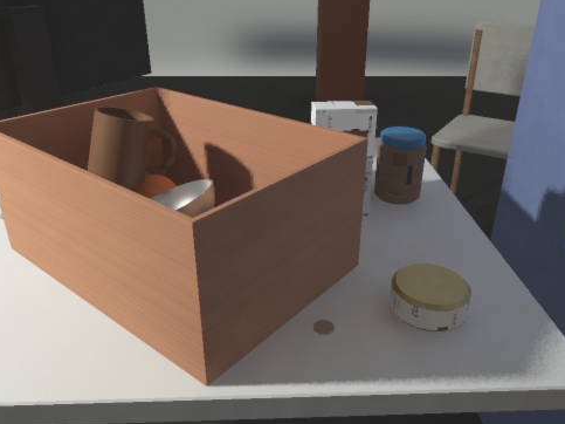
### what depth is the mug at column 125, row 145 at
63.3cm

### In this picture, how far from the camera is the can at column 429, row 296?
52.3cm

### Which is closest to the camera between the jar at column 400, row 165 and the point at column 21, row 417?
the point at column 21, row 417

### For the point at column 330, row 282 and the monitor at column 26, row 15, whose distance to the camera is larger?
the monitor at column 26, row 15

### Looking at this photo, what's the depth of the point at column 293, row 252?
51.0cm

